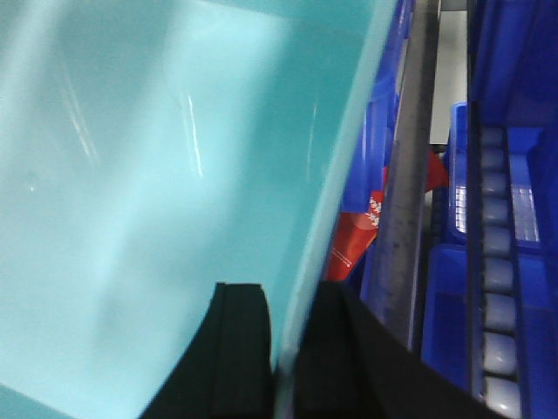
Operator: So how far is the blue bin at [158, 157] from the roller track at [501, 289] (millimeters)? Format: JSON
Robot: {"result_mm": 311}
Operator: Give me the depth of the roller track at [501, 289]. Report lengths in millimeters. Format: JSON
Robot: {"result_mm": 371}
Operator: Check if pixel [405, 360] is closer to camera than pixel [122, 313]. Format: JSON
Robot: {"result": true}
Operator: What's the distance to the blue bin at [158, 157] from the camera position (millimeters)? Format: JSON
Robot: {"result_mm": 221}
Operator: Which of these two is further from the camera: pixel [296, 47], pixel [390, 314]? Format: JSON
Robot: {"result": "pixel [390, 314]"}
